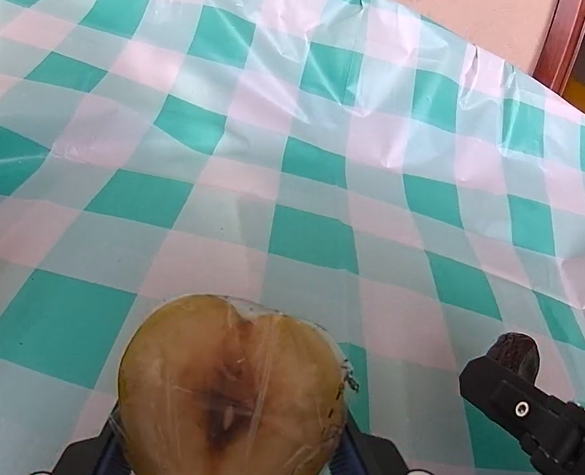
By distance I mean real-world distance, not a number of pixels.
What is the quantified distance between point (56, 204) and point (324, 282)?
0.170 metres

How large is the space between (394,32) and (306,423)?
390 millimetres

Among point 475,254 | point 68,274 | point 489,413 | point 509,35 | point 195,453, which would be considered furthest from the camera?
point 509,35

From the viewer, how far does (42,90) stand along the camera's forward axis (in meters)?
0.246

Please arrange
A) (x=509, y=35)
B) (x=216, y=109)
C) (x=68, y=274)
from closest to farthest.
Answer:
(x=68, y=274) → (x=216, y=109) → (x=509, y=35)

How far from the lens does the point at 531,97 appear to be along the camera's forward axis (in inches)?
14.98

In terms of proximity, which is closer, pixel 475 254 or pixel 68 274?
pixel 68 274

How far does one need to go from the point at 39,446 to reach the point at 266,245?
0.546 feet

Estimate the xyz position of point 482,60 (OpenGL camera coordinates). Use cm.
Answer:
(21.2, 19.9, -37.9)

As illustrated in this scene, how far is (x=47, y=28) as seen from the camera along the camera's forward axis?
0.962ft

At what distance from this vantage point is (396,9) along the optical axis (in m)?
0.362

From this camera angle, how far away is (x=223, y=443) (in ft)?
0.273

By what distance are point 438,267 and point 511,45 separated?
0.628 metres

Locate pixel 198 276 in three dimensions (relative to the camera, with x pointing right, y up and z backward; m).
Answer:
(-0.048, -0.020, -0.203)

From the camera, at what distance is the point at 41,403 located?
0.397 feet

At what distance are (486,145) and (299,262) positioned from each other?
28.1 cm

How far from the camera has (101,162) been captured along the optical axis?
10.61 inches

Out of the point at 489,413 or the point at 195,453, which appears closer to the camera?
the point at 195,453

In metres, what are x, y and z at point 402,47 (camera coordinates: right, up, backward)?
(0.116, 0.196, -0.371)

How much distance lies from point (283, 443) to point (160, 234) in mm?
162

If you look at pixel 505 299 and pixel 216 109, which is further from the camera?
pixel 216 109

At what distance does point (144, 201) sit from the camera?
0.246m

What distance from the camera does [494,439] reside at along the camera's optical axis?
16.9cm
